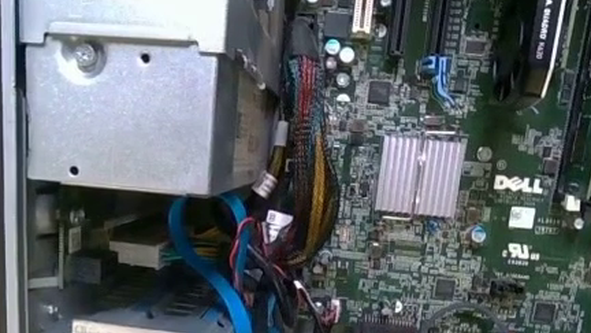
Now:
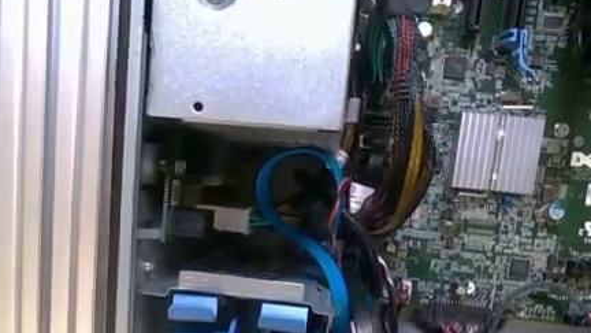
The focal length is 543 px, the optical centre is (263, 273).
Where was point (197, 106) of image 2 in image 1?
[73, 170]
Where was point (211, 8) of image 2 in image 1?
[81, 77]
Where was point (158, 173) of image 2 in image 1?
[53, 222]
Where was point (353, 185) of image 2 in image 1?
[272, 214]
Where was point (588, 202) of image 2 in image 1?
[512, 224]
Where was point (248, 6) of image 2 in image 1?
[115, 75]
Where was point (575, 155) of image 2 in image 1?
[498, 178]
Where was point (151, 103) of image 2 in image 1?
[30, 166]
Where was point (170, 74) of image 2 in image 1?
[46, 139]
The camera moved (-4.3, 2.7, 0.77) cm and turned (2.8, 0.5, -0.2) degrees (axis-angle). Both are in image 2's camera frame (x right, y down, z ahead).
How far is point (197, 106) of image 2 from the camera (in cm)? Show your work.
Same point in image 1: (73, 170)
Lens distortion: small
Corrected for the turn = (73, 170) rotated by (-2.8, -0.5, 0.2) degrees = (70, 196)
Parallax in x = 70 − 197 = -127 px
Pixels from centre = 70 − 263 = -193 px
Depth = (focal length × move right − pixels from centre × move ahead) / parallax = (543 × (-4.3) − (-193) × 0.77) / (-127) = (-2334.9 − (-148.61)) / (-127) = -2186.29 / (-127) = 17.2 cm
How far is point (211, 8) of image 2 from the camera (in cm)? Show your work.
Same point in image 1: (81, 77)
Lens distortion: small
Corrected for the turn = (81, 77) rotated by (-2.8, -0.5, 0.2) degrees = (79, 105)
Parallax in x = 79 − 211 = -132 px
Pixels from centre = 79 − 263 = -184 px
Depth = (focal length × move right − pixels from centre × move ahead) / parallax = (543 × (-4.3) − (-184) × 0.77) / (-132) = (-2334.9 − (-141.68)) / (-132) = -2193.22 / (-132) = 16.6 cm
